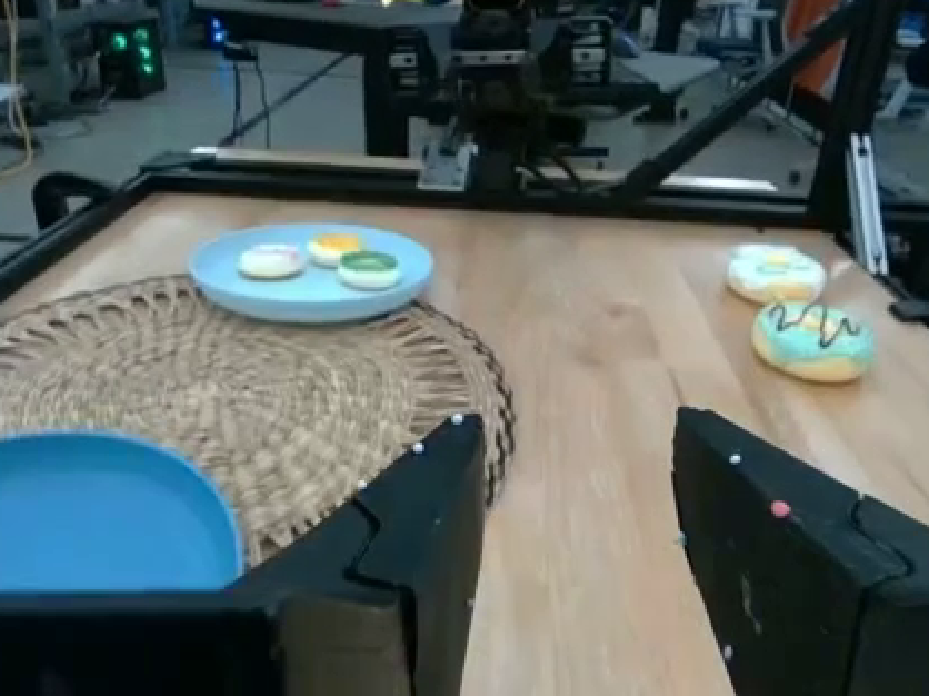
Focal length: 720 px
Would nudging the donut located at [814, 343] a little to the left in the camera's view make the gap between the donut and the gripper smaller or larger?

smaller

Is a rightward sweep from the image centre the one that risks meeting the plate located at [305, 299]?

no

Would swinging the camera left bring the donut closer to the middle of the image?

no

